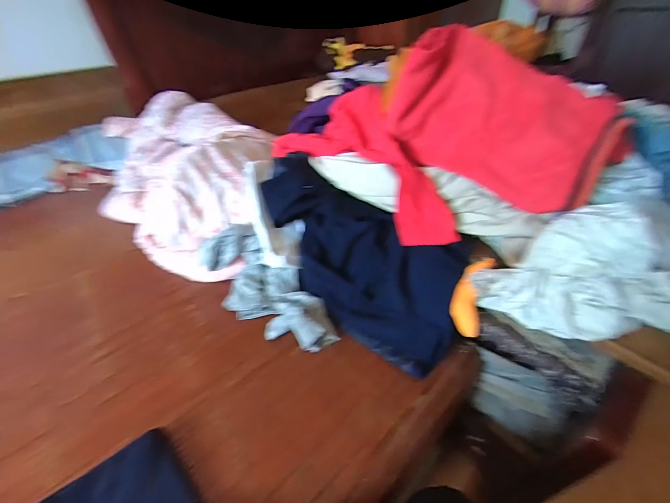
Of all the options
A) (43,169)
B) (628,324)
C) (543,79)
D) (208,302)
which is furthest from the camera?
(43,169)

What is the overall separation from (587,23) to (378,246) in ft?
7.017

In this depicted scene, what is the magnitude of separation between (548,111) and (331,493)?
0.681 meters

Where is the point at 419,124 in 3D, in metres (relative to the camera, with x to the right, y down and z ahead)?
(0.168, -0.253, 0.620)

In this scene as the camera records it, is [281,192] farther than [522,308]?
Yes

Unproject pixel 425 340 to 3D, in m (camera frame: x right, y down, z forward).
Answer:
(0.164, 0.161, 0.566)

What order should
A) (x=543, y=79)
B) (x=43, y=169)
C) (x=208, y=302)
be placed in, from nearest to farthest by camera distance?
(x=543, y=79)
(x=208, y=302)
(x=43, y=169)

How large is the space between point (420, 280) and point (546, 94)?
0.386 metres

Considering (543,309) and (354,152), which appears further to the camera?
(354,152)

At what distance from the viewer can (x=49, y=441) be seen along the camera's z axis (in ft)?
1.560

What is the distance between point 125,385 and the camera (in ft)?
1.764

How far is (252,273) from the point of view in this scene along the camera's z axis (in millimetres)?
700

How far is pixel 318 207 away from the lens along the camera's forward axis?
2.264 ft

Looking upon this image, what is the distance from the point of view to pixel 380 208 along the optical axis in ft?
2.177

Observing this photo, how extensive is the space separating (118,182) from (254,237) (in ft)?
2.506

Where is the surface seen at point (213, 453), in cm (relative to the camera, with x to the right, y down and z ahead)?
(-18.0, 29.8, 46.1)

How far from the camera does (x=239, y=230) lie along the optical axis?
68.4 centimetres

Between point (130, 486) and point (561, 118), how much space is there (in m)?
0.846

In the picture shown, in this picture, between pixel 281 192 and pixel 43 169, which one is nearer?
pixel 281 192

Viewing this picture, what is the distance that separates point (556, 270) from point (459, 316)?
0.162 meters

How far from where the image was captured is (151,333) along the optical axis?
0.644 meters

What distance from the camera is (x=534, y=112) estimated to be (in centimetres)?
53.5

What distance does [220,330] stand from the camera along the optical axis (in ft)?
2.101
